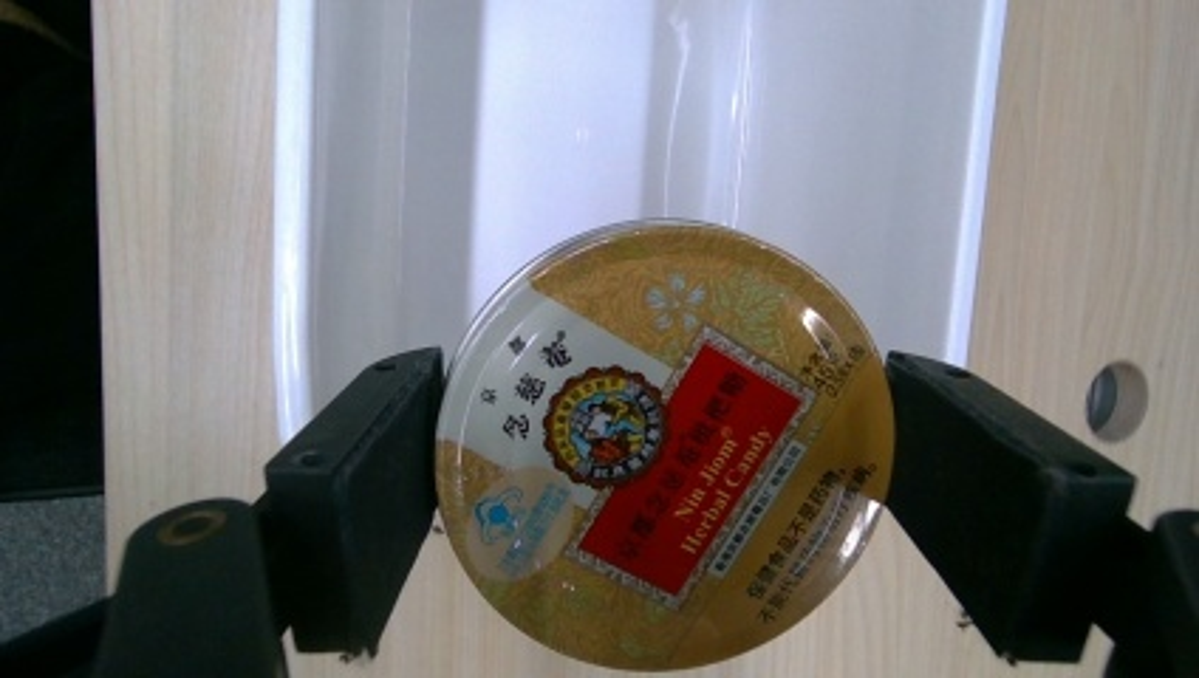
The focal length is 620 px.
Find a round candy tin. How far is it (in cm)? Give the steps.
Pixel: (668, 430)
Opposite edges: (438, 432), (890, 460)
Apparent size = sqrt((890 - 438)**2 + (460 - 432)**2) = 453 px
Real size ~ 6.4 cm
Distance = focal length * real size / apparent size = 620 * 6.4 / 453 = 8.8 cm
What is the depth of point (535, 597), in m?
0.09
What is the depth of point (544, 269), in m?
0.08
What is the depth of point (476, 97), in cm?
26.0
